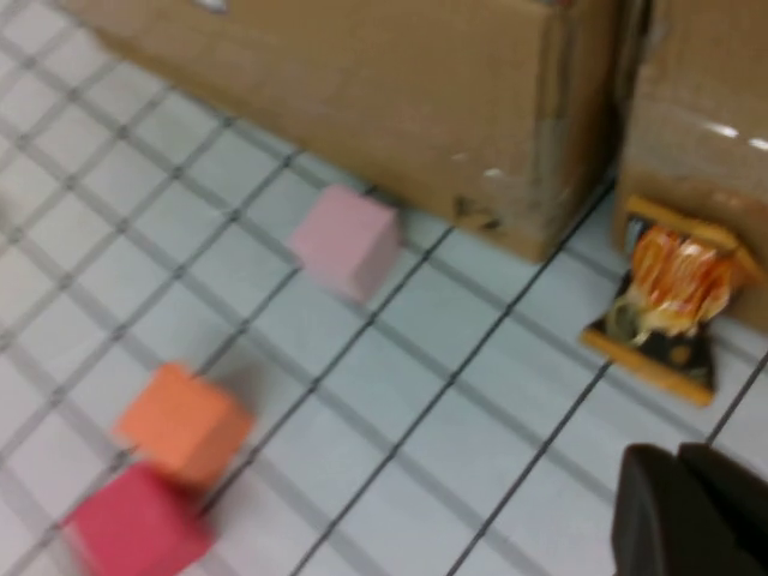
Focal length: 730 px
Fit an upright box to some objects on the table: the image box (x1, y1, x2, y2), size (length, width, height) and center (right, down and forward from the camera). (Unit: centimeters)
orange cube: [114, 364, 253, 491]; [3.8, 3.7, 3.9]; [-8.0, 6.0, 30.5] cm
pink cube: [289, 185, 400, 302]; [4.2, 3.8, 3.3]; [-1.6, -1.6, 33.6] cm

